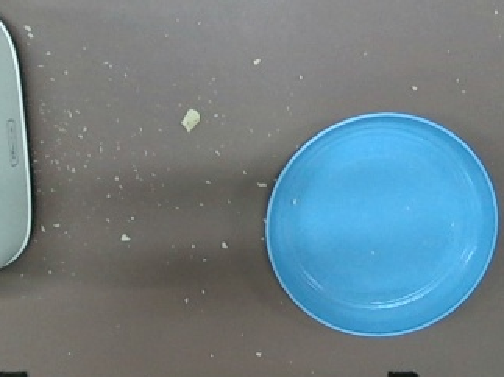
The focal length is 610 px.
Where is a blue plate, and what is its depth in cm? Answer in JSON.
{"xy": [384, 204], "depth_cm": 53.1}
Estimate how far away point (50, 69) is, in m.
0.52
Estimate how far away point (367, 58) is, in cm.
51.5
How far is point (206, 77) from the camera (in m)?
0.52
